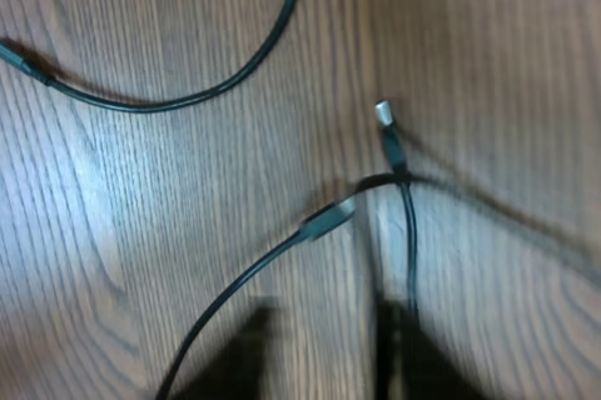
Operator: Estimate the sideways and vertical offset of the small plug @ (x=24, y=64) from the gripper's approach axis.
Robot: 169 millimetres left, then 30 millimetres up
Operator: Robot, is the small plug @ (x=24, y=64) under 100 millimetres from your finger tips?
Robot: No
